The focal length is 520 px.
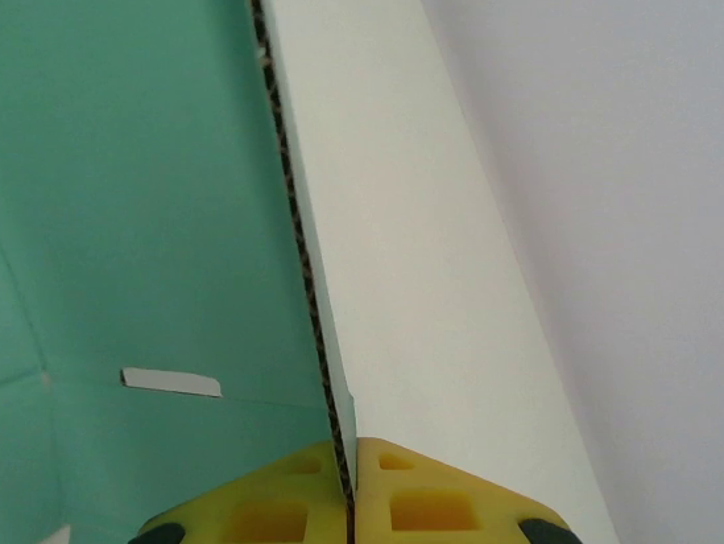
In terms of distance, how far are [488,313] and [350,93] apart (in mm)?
199

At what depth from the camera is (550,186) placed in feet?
1.476

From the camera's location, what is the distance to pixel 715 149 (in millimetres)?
366

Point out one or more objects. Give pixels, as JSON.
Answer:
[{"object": "teal card", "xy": [115, 217]}]

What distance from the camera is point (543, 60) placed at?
0.424 meters

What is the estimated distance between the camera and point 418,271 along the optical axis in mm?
346

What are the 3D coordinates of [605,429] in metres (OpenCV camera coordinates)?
(0.218, 0.141, 0.467)

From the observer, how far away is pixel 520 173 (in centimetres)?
46.4

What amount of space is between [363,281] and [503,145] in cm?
24.1

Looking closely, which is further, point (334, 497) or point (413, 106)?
point (413, 106)

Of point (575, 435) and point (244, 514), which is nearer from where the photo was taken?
point (244, 514)

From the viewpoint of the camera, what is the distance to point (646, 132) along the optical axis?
1.280ft

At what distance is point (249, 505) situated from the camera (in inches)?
2.74

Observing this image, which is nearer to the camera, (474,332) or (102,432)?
(102,432)

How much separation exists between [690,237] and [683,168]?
0.167 ft

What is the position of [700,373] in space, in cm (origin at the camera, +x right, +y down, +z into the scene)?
(26.5, 7.9, 41.1)

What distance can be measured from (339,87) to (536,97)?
0.651 feet

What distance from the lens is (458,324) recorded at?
1.212 ft
